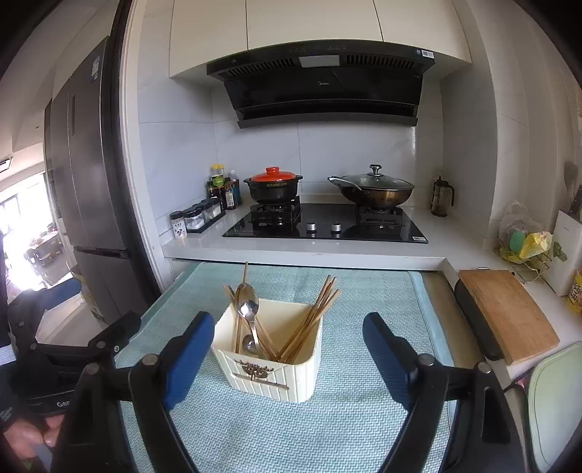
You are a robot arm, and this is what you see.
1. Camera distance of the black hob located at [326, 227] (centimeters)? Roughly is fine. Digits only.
84
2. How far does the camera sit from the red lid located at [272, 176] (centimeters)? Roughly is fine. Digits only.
88
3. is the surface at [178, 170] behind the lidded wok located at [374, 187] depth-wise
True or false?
true
